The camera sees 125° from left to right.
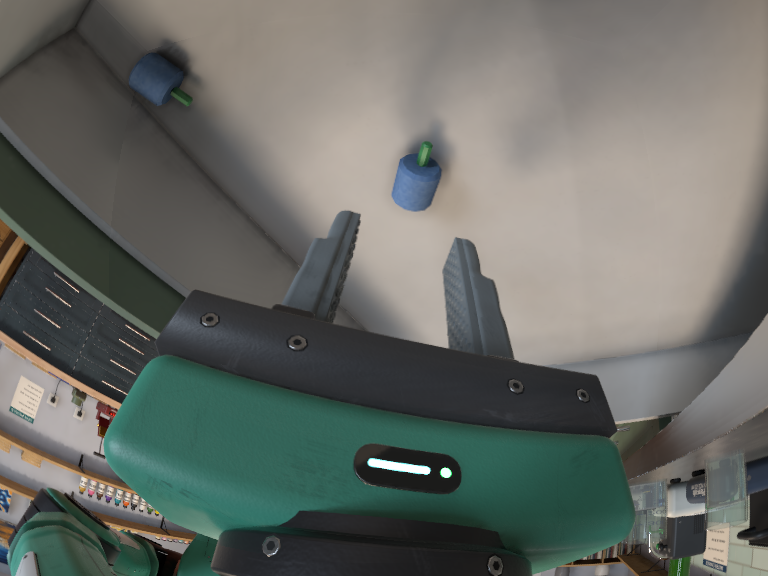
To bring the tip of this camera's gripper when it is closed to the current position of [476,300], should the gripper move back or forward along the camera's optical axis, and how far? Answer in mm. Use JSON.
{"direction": "back", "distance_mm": 42}

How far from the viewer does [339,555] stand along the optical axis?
0.118 feet

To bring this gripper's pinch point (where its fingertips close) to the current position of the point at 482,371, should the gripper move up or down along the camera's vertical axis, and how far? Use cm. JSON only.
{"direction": "down", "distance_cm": 4.1}

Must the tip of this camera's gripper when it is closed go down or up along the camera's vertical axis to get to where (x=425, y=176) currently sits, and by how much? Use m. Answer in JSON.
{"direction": "up", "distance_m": 0.035}

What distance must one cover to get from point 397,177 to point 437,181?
21 millimetres

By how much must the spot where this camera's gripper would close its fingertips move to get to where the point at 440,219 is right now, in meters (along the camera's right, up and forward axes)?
(0.028, 0.023, 0.060)

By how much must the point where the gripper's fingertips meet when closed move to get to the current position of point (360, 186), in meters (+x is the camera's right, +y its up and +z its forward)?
(-0.024, 0.041, 0.047)

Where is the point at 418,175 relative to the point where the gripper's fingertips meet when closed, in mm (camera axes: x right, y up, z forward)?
(8, 36, 7)

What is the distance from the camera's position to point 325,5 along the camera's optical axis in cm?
11.9

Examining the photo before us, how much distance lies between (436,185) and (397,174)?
0.02 m

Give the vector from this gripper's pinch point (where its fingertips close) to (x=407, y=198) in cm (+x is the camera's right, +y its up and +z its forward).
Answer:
(0.3, 2.6, 1.9)

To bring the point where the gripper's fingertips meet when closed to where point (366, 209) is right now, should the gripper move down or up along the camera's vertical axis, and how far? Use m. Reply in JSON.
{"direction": "up", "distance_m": 0.030}

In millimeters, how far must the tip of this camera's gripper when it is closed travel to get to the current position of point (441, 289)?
133

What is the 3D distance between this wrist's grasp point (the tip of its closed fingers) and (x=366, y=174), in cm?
6.3

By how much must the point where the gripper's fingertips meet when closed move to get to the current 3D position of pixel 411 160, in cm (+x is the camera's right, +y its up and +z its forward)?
(0.5, 4.6, 1.3)

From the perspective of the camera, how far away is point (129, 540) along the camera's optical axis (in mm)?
303

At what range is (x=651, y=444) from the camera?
0.740 ft

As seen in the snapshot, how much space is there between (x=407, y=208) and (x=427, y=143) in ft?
0.13

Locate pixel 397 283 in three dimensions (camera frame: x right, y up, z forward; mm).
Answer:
(11, 4, 292)

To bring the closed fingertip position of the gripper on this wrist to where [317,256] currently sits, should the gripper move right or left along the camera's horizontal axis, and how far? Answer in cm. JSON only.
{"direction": "left", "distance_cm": 3.2}
